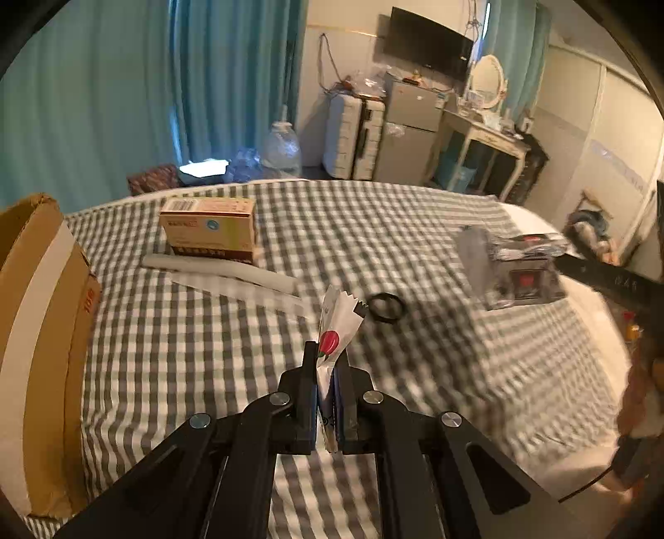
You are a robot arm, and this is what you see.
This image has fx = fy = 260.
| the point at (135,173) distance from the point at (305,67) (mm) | 1222 |
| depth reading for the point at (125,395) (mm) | 180 |
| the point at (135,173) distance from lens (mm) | 1003 |
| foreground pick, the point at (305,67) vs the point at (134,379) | point at (134,379) |
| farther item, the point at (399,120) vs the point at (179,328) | point at (399,120) |
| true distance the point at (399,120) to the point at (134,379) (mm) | 1632 |
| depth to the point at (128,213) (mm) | 330 |
